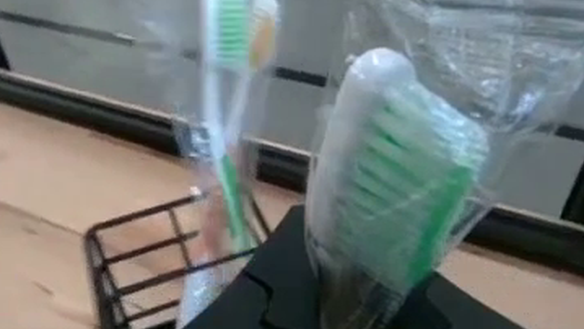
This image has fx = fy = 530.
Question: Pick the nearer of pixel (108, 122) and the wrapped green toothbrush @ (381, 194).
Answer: The wrapped green toothbrush @ (381, 194)

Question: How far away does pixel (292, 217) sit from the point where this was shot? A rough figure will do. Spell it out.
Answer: Ten centimetres

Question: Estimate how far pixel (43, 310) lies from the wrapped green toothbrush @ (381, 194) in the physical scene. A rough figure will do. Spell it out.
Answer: Thirty centimetres

